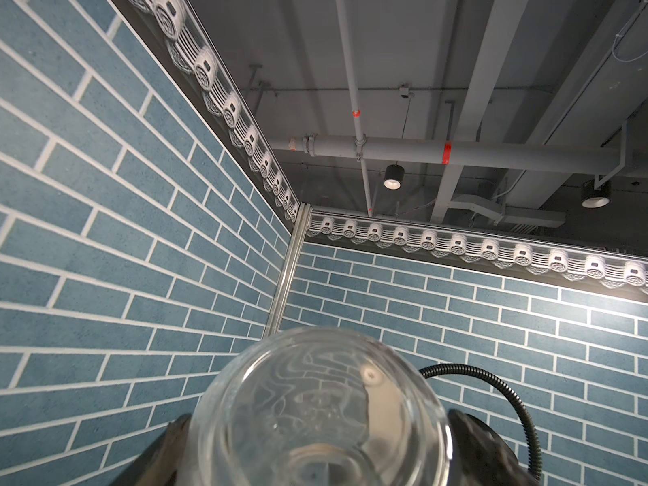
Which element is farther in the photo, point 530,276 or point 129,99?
point 530,276

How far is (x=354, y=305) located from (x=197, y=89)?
25.05 inches

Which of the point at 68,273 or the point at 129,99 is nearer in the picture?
the point at 68,273

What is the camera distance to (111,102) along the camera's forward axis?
0.35m

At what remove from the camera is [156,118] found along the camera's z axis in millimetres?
406

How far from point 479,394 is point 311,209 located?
27.81 inches

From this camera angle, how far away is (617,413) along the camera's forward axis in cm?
62.4

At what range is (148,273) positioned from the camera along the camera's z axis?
0.42 metres

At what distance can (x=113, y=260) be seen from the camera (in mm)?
367

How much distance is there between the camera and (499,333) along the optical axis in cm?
72.9

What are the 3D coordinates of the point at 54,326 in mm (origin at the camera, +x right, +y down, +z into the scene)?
(-318, 92, 309)

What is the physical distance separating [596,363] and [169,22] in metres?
1.09

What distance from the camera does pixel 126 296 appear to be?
393 mm

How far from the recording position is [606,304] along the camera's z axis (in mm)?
711

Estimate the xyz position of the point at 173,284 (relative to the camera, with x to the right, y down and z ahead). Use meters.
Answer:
(-0.266, 0.069, 0.471)

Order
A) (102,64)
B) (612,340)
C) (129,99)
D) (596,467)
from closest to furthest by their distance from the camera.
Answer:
(102,64) → (129,99) → (596,467) → (612,340)

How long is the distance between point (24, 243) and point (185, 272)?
0.23 metres
